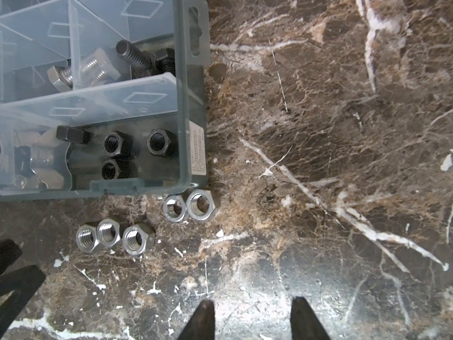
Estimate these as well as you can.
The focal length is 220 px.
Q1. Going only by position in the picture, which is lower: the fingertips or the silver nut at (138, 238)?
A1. the fingertips

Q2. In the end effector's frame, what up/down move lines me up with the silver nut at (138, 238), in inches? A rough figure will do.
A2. down by 2

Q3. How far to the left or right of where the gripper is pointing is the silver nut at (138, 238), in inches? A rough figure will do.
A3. left by 4

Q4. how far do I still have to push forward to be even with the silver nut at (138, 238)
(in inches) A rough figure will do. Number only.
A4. 4

